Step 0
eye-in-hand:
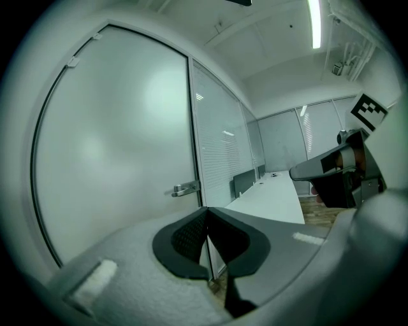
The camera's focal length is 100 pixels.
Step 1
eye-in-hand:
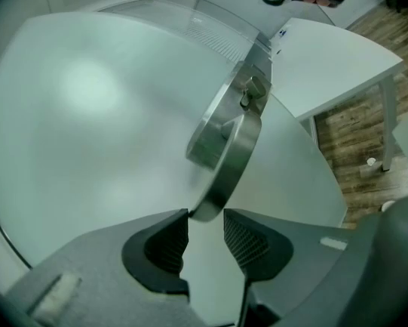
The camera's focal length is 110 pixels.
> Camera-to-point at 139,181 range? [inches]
The point at 139,181 sits about 10.8 inches away.
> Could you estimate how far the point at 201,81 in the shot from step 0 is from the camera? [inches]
That's 32.7 inches.
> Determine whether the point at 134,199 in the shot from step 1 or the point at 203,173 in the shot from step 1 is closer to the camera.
Pretty sure it's the point at 134,199 in the shot from step 1.
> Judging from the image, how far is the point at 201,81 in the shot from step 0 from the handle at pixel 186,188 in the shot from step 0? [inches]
Just about 40.5 inches.
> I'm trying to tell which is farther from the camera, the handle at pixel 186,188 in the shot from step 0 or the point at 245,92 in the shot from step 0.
The point at 245,92 in the shot from step 0 sits farther back.
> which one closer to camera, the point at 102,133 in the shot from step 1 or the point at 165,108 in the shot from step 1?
The point at 102,133 in the shot from step 1 is in front.
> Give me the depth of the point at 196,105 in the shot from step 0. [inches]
The depth is 27.4 inches.
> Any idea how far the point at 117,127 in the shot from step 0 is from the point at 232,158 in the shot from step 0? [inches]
I'd say 38.0 inches.
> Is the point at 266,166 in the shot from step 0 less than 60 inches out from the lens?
no
